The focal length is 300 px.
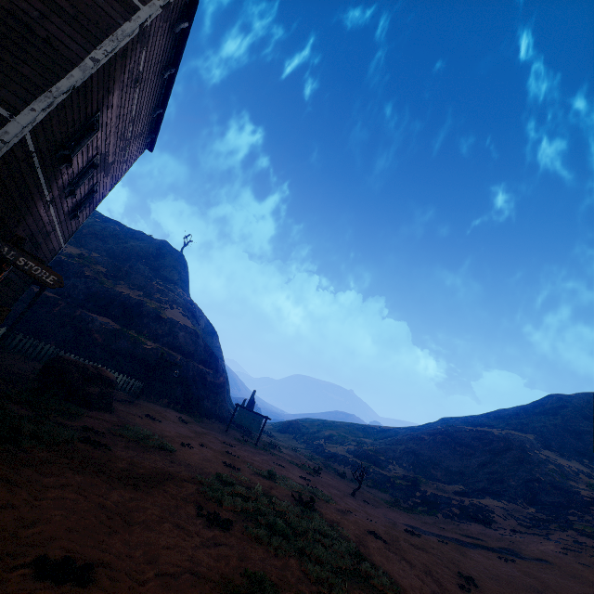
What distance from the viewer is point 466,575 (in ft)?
32.9

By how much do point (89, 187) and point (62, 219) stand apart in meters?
1.42

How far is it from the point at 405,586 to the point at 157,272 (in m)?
44.3

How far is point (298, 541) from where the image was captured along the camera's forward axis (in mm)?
6770

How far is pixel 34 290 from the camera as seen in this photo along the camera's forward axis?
20.6 m

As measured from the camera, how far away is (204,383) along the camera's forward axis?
2609 cm

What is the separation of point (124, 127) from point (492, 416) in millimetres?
55938

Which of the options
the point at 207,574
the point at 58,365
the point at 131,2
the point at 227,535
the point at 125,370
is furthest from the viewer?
the point at 125,370

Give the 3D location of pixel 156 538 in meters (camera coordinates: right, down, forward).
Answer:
(-2.23, 3.83, 4.71)

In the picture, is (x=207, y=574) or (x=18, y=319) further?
(x=18, y=319)

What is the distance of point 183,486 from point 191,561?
3.12 metres

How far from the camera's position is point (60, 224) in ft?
32.8

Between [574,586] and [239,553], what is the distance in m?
15.4

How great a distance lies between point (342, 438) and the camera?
45.4 m

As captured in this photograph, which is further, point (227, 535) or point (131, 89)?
point (131, 89)

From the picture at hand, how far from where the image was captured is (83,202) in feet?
36.0

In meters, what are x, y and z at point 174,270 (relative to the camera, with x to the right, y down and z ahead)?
(-19.61, -4.25, 47.72)

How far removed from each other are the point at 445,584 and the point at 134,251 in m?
47.6

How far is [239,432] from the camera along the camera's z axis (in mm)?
26172

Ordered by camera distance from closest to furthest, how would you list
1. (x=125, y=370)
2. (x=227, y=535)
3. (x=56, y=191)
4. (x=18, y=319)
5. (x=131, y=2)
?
(x=227, y=535), (x=131, y=2), (x=56, y=191), (x=18, y=319), (x=125, y=370)

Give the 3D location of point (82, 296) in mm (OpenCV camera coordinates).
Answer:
(-17962, -39, 24828)

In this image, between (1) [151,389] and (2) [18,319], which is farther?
(1) [151,389]

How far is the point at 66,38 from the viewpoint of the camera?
579 centimetres
